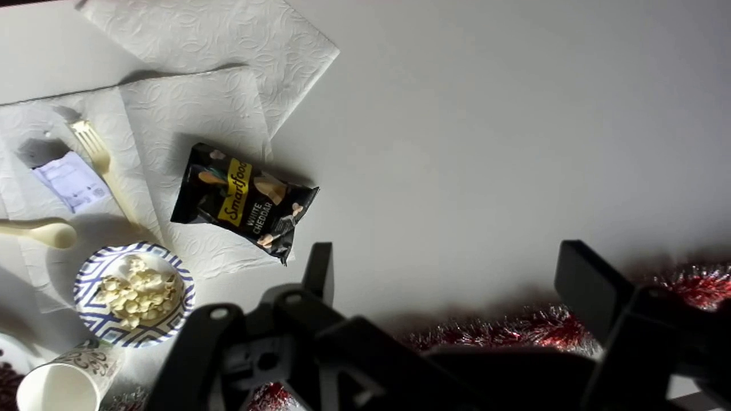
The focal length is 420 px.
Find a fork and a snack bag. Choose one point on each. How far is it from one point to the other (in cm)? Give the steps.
Fork: at (101, 161), depth ≈ 55.8 cm
Snack bag: at (243, 197), depth ≈ 54.2 cm
Gap across the image ≈ 19.8 cm
Depth gap = 55.8 − 54.2 = 1.6 cm
Total distance = √(gap across the image² + depth gap²) = √(19.8² + 1.6²) = 19.9 cm
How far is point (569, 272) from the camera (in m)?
0.15
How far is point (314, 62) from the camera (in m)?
0.58
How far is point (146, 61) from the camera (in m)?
0.55
